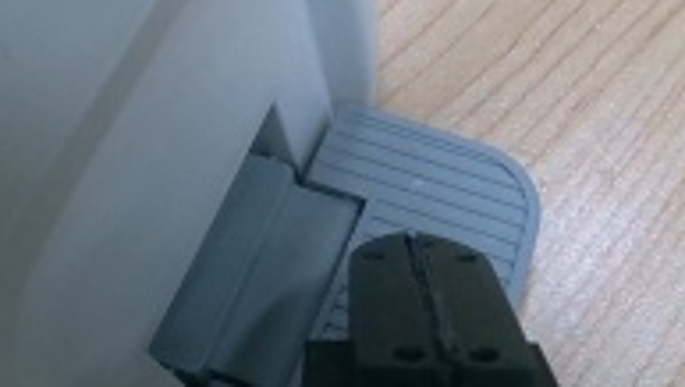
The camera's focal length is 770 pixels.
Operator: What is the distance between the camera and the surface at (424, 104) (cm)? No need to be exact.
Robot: 15 cm
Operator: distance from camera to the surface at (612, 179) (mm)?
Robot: 133 mm
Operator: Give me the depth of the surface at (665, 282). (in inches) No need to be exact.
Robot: 5 in
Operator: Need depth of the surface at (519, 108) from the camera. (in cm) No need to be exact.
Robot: 14 cm
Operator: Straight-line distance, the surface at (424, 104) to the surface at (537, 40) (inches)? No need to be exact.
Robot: 1 in
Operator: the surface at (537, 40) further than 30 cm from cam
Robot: no
